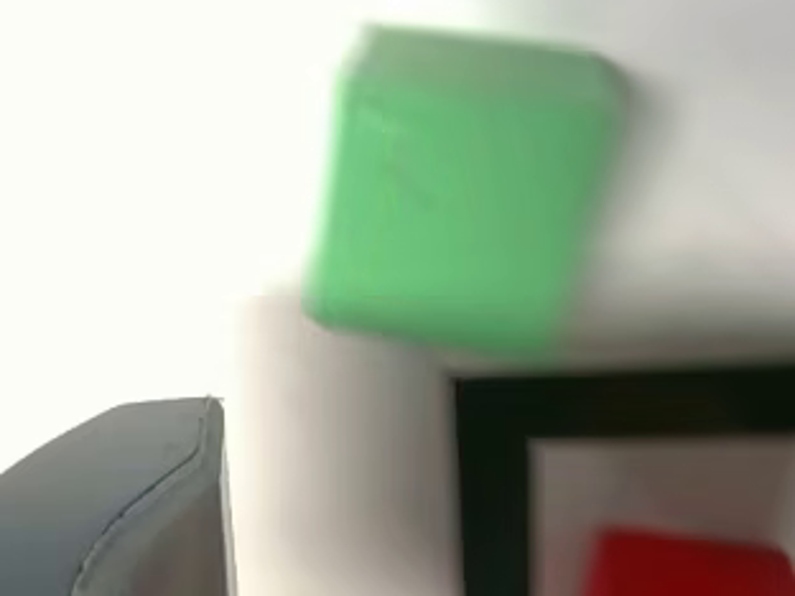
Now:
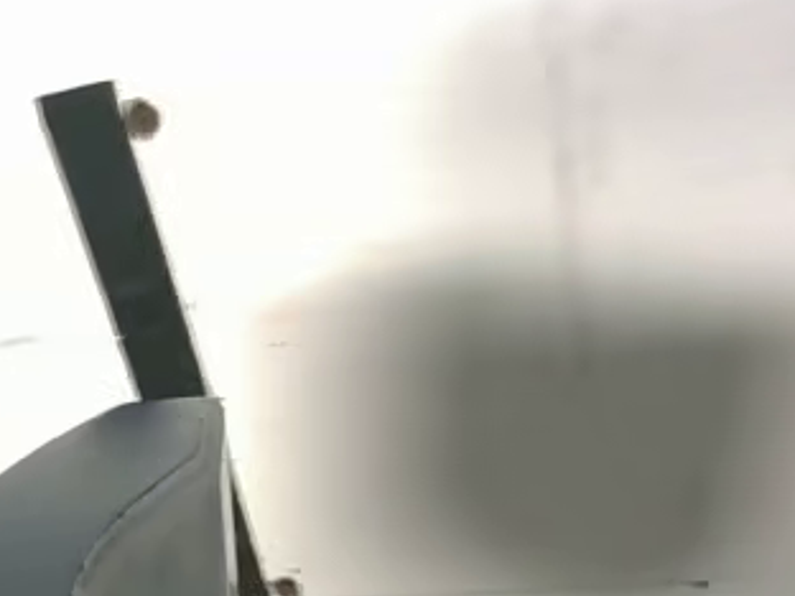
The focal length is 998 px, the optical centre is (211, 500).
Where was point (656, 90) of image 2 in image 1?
[160, 323]
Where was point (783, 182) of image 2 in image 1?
[279, 409]
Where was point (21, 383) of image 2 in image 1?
out of view
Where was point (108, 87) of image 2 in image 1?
out of view
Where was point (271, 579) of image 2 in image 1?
out of view
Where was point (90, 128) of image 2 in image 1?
out of view
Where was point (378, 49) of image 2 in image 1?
out of view
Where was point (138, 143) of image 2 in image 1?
out of view
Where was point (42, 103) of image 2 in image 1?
out of view
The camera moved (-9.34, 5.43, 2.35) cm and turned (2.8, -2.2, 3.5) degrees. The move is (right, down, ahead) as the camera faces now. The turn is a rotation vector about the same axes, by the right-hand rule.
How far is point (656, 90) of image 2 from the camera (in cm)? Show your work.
In image 1: (160, 323)
Lens distortion: small
Without the rotation = (160, 323) rotated by (-2.8, 2.2, -3.5) degrees = (189, 375)
Parallax in x = 189 − 656 = -467 px
Pixels from centre = 189 − 211 = -22 px
Depth = (focal length × move right − pixels from centre × move ahead) ÷ parallax = (998 × (-9.34) − (-22) × 2.35) ÷ (-467) = (-9321.32 − (-51.7)) ÷ (-467) = -9269.62 ÷ (-467) = 19.8 cm
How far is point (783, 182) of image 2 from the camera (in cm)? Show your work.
In image 1: (279, 409)
Lens distortion: small
Without the rotation = (279, 409) rotated by (-2.8, 2.2, -3.5) degrees = (313, 453)
Parallax in x = 313 − 783 = -470 px
Pixels from centre = 313 − 211 = 102 px
Depth = (focal length × move right − pixels from centre × move ahead) ÷ parallax = (998 × (-9.34) − 102 × 2.35) ÷ (-470) = (-9321.32 − 239.7) ÷ (-470) = -9561.02 ÷ (-470) = 20.3 cm
